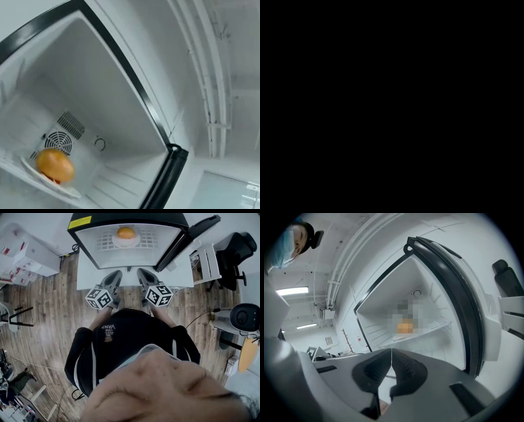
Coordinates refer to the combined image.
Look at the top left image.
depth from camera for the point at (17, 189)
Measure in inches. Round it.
about 9 inches
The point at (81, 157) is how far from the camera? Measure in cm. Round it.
about 38 centimetres
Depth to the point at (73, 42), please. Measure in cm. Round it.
about 24 centimetres
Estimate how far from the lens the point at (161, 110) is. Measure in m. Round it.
about 1.68 metres
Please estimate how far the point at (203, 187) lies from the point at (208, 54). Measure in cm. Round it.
about 238 centimetres
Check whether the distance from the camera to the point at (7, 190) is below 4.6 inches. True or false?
false
